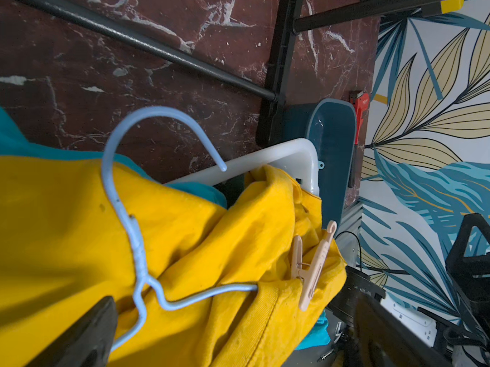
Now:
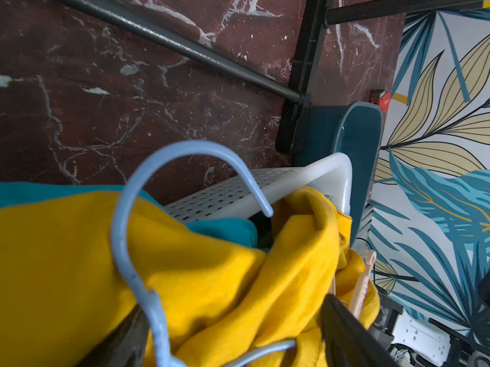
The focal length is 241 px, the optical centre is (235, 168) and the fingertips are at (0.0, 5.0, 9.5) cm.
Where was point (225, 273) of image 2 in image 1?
[191, 216]
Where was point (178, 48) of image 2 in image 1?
[160, 54]
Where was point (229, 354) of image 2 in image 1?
[198, 283]
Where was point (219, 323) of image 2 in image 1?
[188, 255]
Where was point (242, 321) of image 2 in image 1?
[205, 253]
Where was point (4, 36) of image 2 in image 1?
[22, 46]
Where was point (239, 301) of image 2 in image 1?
[203, 239]
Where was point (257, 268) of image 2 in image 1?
[218, 217]
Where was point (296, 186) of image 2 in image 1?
[258, 162]
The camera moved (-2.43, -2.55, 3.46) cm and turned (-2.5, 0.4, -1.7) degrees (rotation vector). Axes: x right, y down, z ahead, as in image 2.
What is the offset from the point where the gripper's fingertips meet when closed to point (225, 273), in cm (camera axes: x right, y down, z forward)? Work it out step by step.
Same point in image 1: (191, 216)
Lens distortion: small
With the camera's turn undone = (191, 216) rotated by (2.5, -0.4, 1.7) degrees = (188, 204)
Parallax in y = 204 - 273 = -69 px
Pixels from centre = 204 - 168 = 36 px
Depth = (focal length * move down - pixels from centre * move ahead) / parallax = (241 * (-2.55) - 36 * 3.46) / (-69) = (-614.55 - 124.56) / (-69) = -739.11 / (-69) = 10.7 cm
Right of the camera: about -0.4 cm
Down from the camera: about 4.4 cm
From the fingertips = (right, down, depth) - fingertips = (-0.4, 4.4, 10.7) - (0.0, 5.0, 9.5) = (-0.4, -0.6, 1.2) cm
Is that point where the fingertips would close? maybe
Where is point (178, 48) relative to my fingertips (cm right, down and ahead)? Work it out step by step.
Same point in image 1: (160, 54)
Lens distortion: small
With the camera's turn undone = (160, 54) rotated by (2.5, -0.4, 1.7) degrees = (160, 38)
Parallax in x = 160 - 178 = -18 px
Pixels from centre = 160 - 235 = -75 px
Depth = (focal length * move right - pixels from centre * move ahead) / parallax = (241 * (-2.43) - (-75) * 3.46) / (-18) = (-585.63 - (-259.5)) / (-18) = -326.13 / (-18) = 18.1 cm
Right of the camera: about -4.3 cm
Down from the camera: about -8.5 cm
From the fingertips = (right, down, depth) - fingertips = (-4.3, -8.5, 18.1) - (0.0, 5.0, 9.5) = (-4.3, -13.5, 8.6) cm
Is that point where the fingertips would close? no
